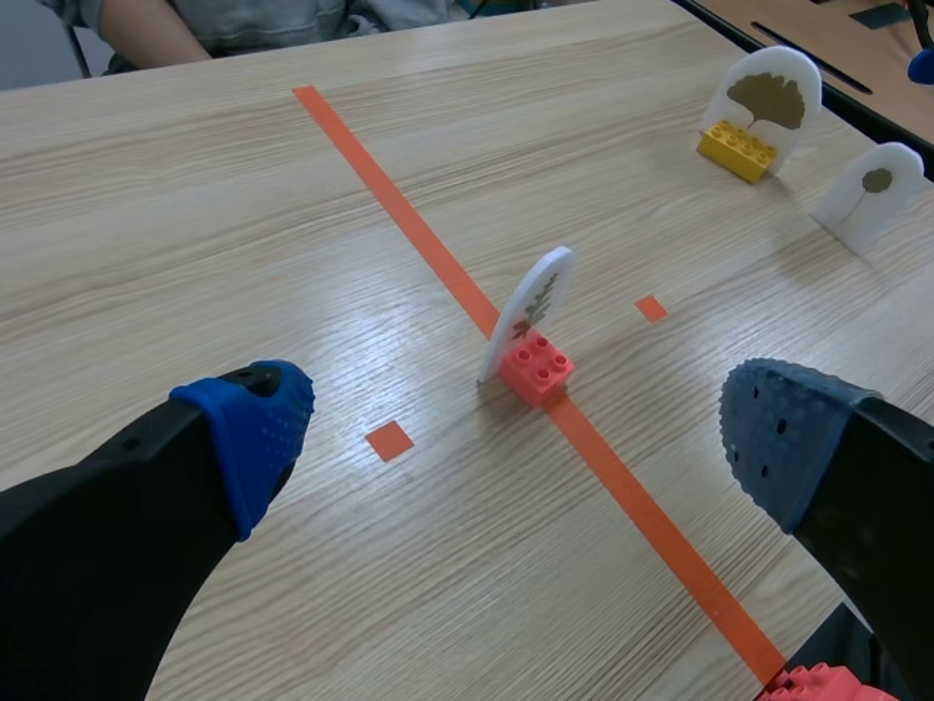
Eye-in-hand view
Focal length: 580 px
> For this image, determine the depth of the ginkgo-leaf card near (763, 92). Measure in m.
Measured from the camera, the ginkgo-leaf card near (763, 92) is 0.513 m away.
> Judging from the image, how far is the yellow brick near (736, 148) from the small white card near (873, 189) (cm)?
Measured in 3D, the distance from the yellow brick near (736, 148) to the small white card near (873, 189) is 11.8 cm.
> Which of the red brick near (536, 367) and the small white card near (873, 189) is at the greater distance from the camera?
Out of the red brick near (536, 367) and the small white card near (873, 189), the one further from the camera is the small white card.
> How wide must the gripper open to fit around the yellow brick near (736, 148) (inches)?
In reality, the yellow brick near (736, 148) is 1.6 in wide.
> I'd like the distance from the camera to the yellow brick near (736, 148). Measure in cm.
The camera sees the yellow brick near (736, 148) at a depth of 52.8 cm.
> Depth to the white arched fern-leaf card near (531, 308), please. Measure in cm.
The white arched fern-leaf card near (531, 308) lies at roughly 31.5 cm from the camera.
